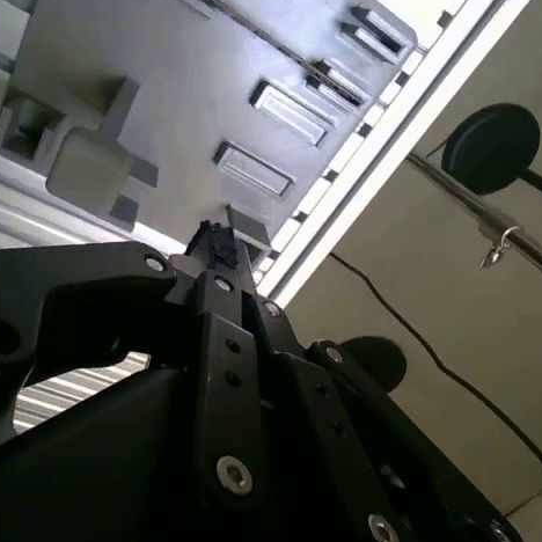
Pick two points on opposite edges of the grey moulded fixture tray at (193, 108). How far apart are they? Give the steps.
Physical size: about 22.6 cm
Edges: (17, 56), (348, 136)
Size in pixels = sqrt((348 - 17)^2 + (136 - 56)^2) = 341 px
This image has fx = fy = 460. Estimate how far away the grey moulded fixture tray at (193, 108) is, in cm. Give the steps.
Distance = focal length * physical size / size in pixels = 460 * 22.6 / 341 = 30.5 cm
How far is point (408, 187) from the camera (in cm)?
121.1
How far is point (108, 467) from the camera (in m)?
0.063
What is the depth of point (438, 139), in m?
1.126
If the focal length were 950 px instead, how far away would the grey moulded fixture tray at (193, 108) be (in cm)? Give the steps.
Distance = focal length * physical size / size in pixels = 950 * 22.6 / 341 = 63.0 cm
